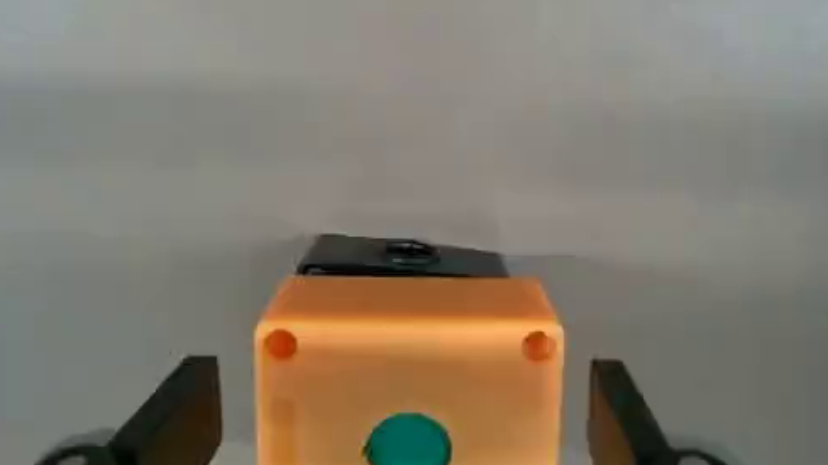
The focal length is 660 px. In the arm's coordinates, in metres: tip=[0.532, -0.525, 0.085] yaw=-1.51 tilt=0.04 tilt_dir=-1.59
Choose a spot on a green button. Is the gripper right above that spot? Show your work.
Green button: at (408, 448)
Spot straight below the gripper: (408, 367)
Gap right in the picture ≈ 0.000 m
Gap up in the picture ≈ -0.021 m
Picture right, in the arm's axes = (cos(yaw), sin(yaw)) = (cos(-1.51), sin(-1.51)) = (0.061, -0.998)
Picture up, in the arm's axes = (-sin(yaw), cos(yaw)) = (0.998, 0.061)
Move = gap right · picture right + gap up · picture up = 0.000 · (0.061, -0.998) + (-0.021) · (0.998, 0.061) = (-0.021, -0.001) m
Target = tip + move = (0.532, -0.525) + (-0.021, -0.001) = (0.511, -0.526) m
Distance to move = √((-0.021)² + (-0.001)²) = 0.021 m
Lined up (within 0.02 m)? 0.021 ≥ 0.02, so no
